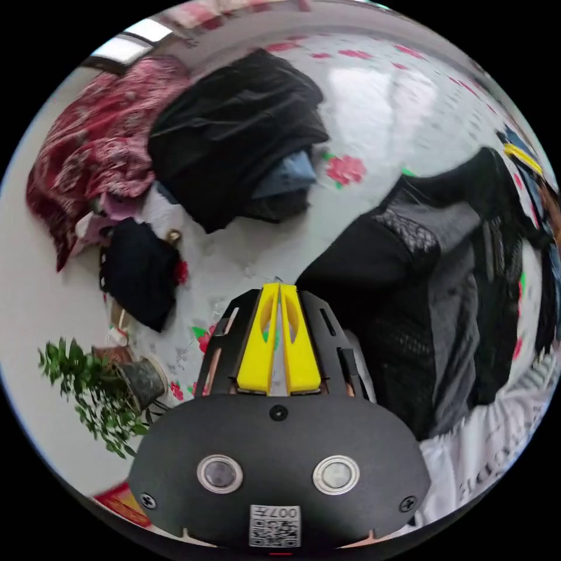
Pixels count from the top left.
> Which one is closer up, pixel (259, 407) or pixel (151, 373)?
pixel (259, 407)
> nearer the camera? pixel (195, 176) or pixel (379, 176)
pixel (195, 176)
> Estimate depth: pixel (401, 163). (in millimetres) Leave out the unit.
226
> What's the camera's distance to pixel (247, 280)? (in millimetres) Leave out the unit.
338
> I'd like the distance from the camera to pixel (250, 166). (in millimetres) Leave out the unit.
195
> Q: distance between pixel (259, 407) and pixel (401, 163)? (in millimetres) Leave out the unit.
427
